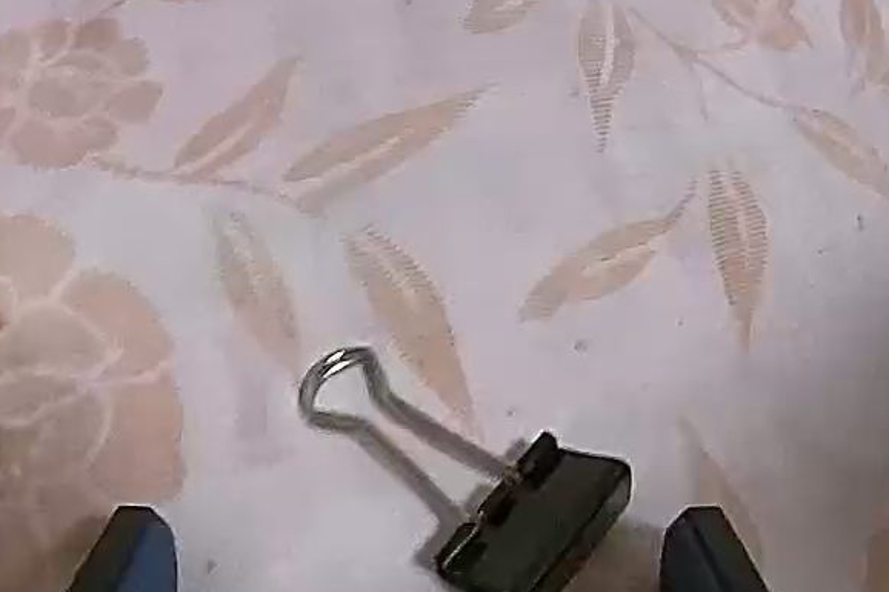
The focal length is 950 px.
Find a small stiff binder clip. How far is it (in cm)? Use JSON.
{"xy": [537, 534], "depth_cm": 11.5}
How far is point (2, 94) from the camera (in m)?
0.143
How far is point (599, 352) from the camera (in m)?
0.134
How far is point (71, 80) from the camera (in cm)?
14.5
